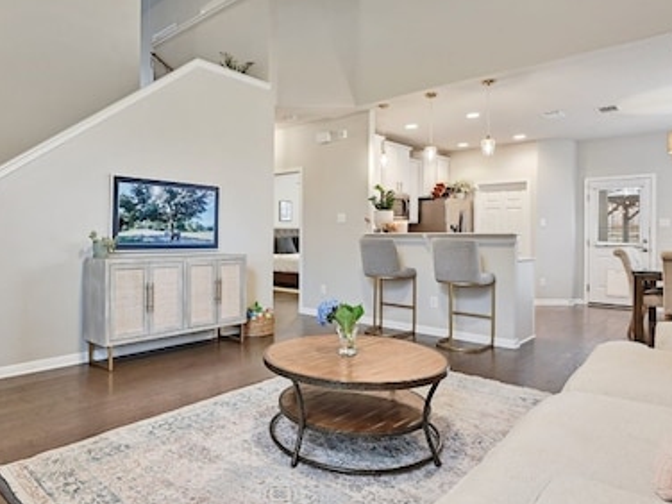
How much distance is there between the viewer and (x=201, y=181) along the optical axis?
490 cm

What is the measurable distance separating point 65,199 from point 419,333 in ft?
13.1

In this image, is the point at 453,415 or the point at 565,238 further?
the point at 565,238

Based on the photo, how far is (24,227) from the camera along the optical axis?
11.6 ft

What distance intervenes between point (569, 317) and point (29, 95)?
751cm

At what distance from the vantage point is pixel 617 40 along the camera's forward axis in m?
4.32

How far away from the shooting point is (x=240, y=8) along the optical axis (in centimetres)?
599

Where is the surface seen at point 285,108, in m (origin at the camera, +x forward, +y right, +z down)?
(5.97, -0.70, -1.87)

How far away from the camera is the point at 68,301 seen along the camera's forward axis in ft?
12.7

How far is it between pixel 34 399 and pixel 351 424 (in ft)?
7.27

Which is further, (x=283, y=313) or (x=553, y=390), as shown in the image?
(x=283, y=313)

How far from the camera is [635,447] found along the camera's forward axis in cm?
165

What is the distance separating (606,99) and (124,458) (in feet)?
21.1

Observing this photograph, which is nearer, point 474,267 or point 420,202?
point 474,267

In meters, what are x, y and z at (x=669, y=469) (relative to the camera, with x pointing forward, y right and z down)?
(1.36, 0.84, 0.55)

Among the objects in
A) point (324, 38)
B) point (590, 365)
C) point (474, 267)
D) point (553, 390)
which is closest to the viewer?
point (590, 365)

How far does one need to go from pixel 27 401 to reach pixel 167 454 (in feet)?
4.53

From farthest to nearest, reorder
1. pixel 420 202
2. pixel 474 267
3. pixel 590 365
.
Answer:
pixel 420 202 > pixel 474 267 > pixel 590 365

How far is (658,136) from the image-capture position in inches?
314

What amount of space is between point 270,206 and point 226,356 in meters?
2.06

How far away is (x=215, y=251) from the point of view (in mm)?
5048

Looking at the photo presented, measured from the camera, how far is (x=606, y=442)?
5.52 feet

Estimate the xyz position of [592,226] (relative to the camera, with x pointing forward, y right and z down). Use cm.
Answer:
(857, 425, -47)
